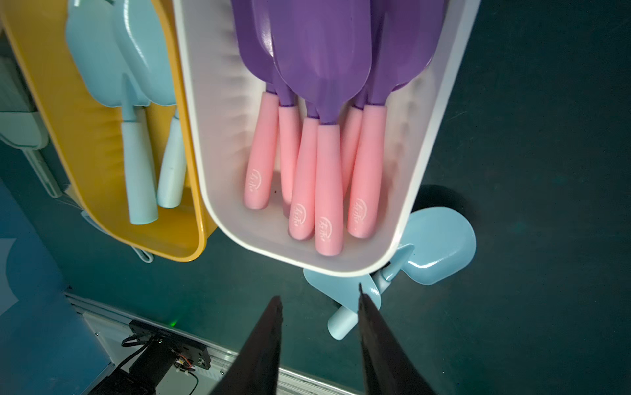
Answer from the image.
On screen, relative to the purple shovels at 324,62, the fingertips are lower.
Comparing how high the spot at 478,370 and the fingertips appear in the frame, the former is lower.
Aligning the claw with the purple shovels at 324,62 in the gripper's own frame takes 0.5 centimetres to the right and 9.2 centimetres up.
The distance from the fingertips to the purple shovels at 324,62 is 13.9 centimetres.
